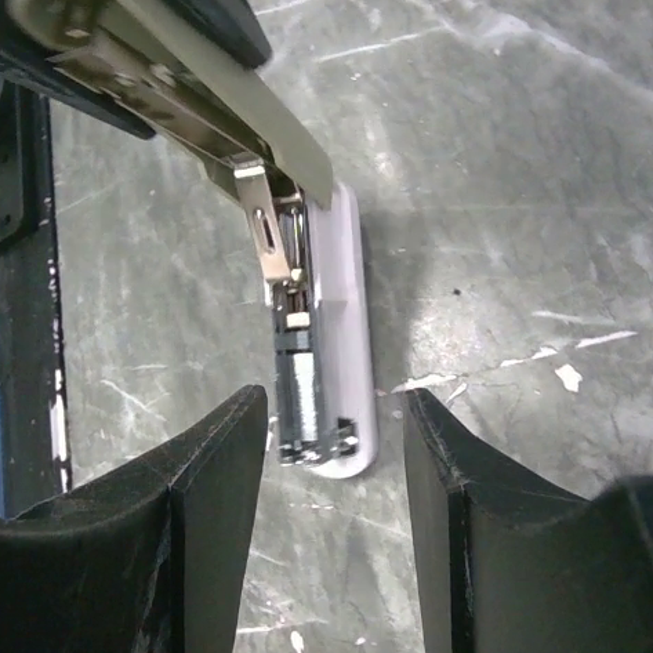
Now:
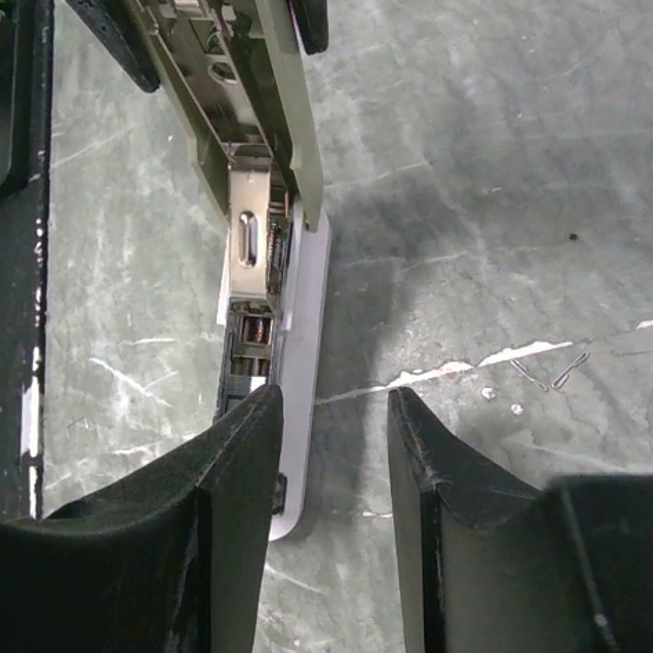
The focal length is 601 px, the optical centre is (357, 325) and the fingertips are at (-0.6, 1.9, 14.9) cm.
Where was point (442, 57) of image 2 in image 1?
[360, 134]
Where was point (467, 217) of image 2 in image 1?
[381, 272]
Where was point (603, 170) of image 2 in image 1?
[479, 238]
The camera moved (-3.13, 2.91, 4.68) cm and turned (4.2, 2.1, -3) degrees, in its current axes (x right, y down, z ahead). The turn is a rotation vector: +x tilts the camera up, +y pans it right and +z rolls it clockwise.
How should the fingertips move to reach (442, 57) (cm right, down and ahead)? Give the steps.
Same point in image 1: (360, 134)
Lens distortion: small
Corrected for the turn = (360, 134) rotated by (-4.2, -2.1, 3) degrees = (347, 181)
Shift in y = 181 - 57 = 124 px
Pixels from centre = 181 - 325 = -144 px
Depth = (focal length * move down - pixels from centre * move ahead) / shift = (601 * 2.91 - (-144) * 4.68) / 124 = (1748.91 - (-673.92)) / 124 = 2422.83 / 124 = 19.5 cm
Right of the camera = (x - centre x) * depth / focal length = (442 - 357) * 19.5 / 601 = 2.8 cm
Down from the camera = (y - centre y) * depth / focal length = (57 - 325) * 19.5 / 601 = -8.7 cm
Offset = (right, down, depth) - fingertips = (2.8, -8.7, 19.5) - (-0.6, 1.9, 14.9) = (3.4, -10.6, 4.6) cm
Between the fingers? no
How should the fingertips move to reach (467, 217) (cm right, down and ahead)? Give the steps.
Same point in image 1: (381, 272)
Lens distortion: small
Corrected for the turn = (381, 272) rotated by (-4.2, -2.1, 3) degrees = (360, 317)
Shift in x = 360 - 467 = -107 px
Pixels from centre = 360 - 357 = 3 px
Depth = (focal length * move right - pixels from centre * move ahead) / shift = (601 * (-3.13) - 3 * 4.68) / (-107) = (-1881.13 - 14.04) / (-107) = -1895.17 / (-107) = 17.7 cm
Right of the camera = (x - centre x) * depth / focal length = (467 - 357) * 17.7 / 601 = 3.2 cm
Down from the camera = (y - centre y) * depth / focal length = (217 - 325) * 17.7 / 601 = -3.2 cm
Offset = (right, down, depth) - fingertips = (3.2, -3.2, 17.7) - (-0.6, 1.9, 14.9) = (3.8, -5.1, 2.8) cm
Between the fingers? no
